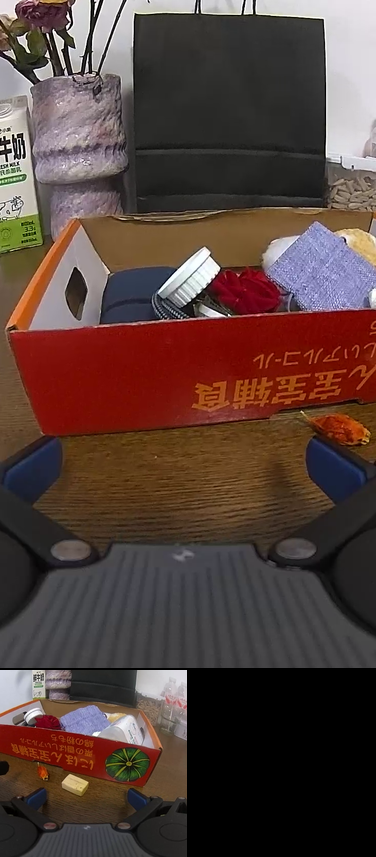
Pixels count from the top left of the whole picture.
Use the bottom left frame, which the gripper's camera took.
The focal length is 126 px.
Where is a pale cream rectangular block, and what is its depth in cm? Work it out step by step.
Location: (75, 785)
Opposite edges: (63, 779), (86, 790)
Apparent size = √((86 - 63)² + (790 - 779)²) = 25 px
Real size ≈ 3.4 cm
Depth = focal length · real size / apparent size = 126 · 3.4 / 25 = 17.1 cm
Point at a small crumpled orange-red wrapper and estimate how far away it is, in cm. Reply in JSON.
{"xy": [42, 772], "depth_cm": 17.8}
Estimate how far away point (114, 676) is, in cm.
38.0
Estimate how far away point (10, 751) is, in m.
0.213
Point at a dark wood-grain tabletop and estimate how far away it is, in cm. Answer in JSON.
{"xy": [180, 769], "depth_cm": 22.5}
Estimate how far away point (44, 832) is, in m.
0.050
